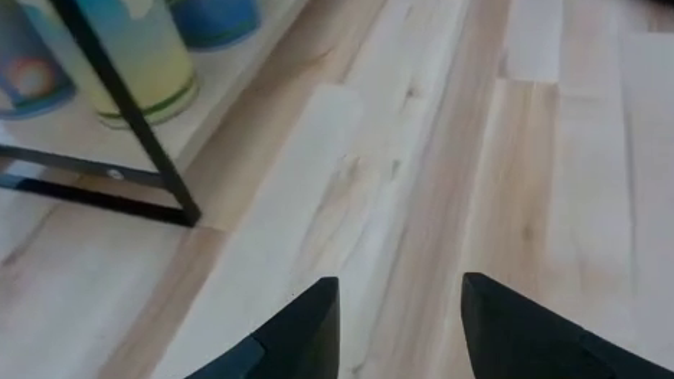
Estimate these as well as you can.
Between the surface at column 442, row 299 and the surface at column 501, row 154, the one that lies farther from the camera is the surface at column 501, row 154.
In terms of distance to the camera, between the surface at column 141, row 371 and the surface at column 546, row 105 the larger belongs to the surface at column 546, row 105.
The actual distance between the surface at column 501, row 154 and the surface at column 192, row 327 is close to 21.1 cm.
In the real scene, the surface at column 546, row 105 and the surface at column 141, row 371 are separated by 29.9 cm, point to point.
Between the surface at column 442, row 299 and the surface at column 509, row 360, the distance is 16.2 cm.
In this photo, of the surface at column 509, row 360 and the surface at column 121, row 330, the more distant one is the surface at column 121, row 330.
The estimated depth of the surface at column 192, row 327 from the camera is 24.3 cm.
